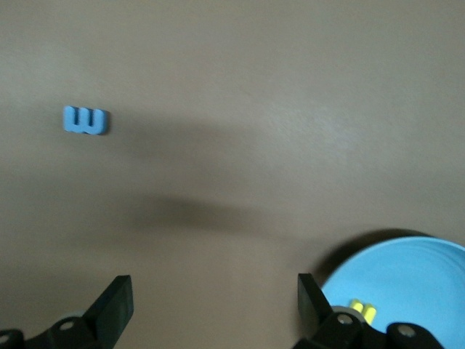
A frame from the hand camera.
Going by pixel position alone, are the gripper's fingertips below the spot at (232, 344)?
No
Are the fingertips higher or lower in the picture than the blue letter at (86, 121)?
Lower
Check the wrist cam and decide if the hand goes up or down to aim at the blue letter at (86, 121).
Up
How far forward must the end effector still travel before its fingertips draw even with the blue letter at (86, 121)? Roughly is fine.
Approximately 11 cm
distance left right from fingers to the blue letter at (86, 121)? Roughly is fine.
13 cm left
